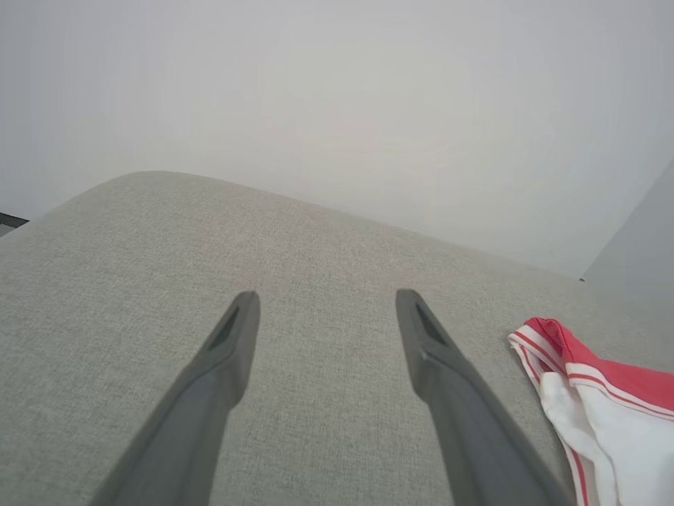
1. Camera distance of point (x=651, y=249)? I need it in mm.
656 millimetres
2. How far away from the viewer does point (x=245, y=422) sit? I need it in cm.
20.4 centimetres
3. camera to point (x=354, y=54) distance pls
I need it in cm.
57.5 centimetres
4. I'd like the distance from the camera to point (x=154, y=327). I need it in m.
0.242 metres
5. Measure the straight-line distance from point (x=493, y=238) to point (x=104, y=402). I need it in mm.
725 millimetres
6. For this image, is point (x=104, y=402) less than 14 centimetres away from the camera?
no
